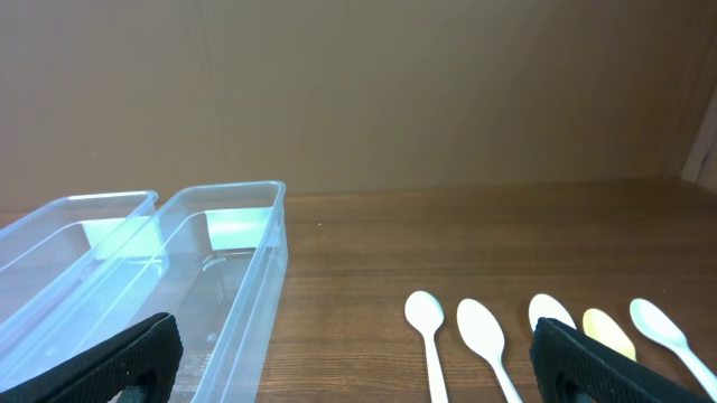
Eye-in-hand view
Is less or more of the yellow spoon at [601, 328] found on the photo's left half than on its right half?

less

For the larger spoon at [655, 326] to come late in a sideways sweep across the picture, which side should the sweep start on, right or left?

left

